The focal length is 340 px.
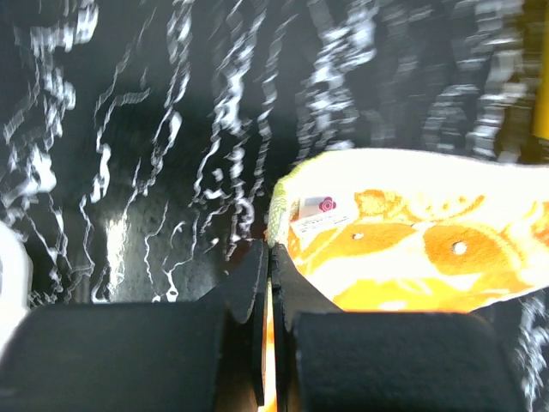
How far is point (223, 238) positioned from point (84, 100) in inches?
7.42

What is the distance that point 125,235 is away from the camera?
32.4 cm

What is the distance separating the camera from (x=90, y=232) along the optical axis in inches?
12.50

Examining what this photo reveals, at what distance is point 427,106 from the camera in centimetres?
40.2

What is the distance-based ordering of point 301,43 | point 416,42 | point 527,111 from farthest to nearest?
point 527,111 > point 416,42 > point 301,43

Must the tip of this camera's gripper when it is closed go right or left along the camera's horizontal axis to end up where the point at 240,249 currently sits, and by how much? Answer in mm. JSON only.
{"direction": "left", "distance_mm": 35}

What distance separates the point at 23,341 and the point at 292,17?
1.328ft

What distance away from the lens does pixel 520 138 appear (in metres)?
0.43

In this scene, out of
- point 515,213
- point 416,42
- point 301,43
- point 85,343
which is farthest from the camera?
point 416,42

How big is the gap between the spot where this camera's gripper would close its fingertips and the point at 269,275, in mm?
42

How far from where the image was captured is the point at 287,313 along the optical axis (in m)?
0.07

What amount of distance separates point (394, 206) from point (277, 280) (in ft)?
0.34

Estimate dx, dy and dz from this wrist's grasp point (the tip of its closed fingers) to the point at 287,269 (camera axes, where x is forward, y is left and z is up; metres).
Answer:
(-0.042, -0.006, 0.000)

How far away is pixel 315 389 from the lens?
0.03 metres

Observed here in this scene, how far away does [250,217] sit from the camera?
35.2cm

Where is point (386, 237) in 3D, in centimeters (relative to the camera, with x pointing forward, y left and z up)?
(18.7, -6.2, -1.6)

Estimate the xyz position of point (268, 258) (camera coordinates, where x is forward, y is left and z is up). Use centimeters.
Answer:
(12.2, 0.3, -1.8)

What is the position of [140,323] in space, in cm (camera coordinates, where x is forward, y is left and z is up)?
(3.3, 1.3, -1.1)

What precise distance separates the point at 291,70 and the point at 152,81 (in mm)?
146

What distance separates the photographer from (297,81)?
366mm

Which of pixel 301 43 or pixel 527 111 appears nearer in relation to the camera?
pixel 301 43

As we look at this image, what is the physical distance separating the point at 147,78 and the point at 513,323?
0.52 meters

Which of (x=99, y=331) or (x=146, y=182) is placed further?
(x=146, y=182)

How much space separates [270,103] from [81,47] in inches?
7.52

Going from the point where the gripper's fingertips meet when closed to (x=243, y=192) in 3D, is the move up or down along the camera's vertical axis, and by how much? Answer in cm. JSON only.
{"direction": "up", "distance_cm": 3.7}

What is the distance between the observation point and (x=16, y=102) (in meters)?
0.30

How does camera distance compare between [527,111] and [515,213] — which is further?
[527,111]
